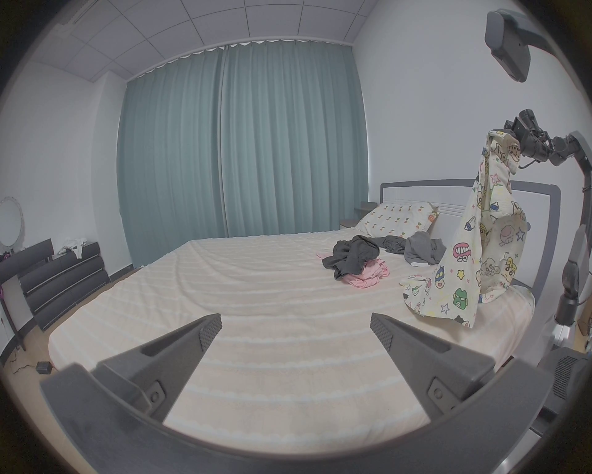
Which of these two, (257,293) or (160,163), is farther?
(160,163)

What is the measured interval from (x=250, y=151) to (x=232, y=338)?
169.7 cm

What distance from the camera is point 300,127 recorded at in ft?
5.00

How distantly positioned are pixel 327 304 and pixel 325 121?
1.86 meters

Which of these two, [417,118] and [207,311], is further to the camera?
[417,118]

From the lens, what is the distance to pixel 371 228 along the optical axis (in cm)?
122.0

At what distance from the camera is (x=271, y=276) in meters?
0.71

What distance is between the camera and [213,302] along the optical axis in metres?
0.51

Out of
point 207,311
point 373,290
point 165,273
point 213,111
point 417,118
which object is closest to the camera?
point 207,311

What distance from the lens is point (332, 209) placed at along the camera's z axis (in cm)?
184.5

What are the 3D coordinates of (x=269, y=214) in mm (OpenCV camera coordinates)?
(-279, -246, 1732)

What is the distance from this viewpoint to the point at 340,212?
189.1cm

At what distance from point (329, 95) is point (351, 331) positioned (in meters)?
2.20

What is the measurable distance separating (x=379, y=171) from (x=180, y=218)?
2298 millimetres

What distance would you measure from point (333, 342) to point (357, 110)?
2.21 m

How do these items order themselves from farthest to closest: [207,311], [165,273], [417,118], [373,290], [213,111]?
[213,111] → [417,118] → [165,273] → [373,290] → [207,311]

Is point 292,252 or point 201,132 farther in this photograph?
point 201,132

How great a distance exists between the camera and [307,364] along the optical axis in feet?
0.95

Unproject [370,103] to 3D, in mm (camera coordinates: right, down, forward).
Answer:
(844, -1499, 1364)

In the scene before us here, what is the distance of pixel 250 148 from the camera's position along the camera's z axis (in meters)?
1.53

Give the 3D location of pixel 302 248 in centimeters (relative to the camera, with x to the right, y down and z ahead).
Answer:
(5.0, 7.8, 105.0)

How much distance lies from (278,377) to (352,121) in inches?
87.22

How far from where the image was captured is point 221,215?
166.7 cm
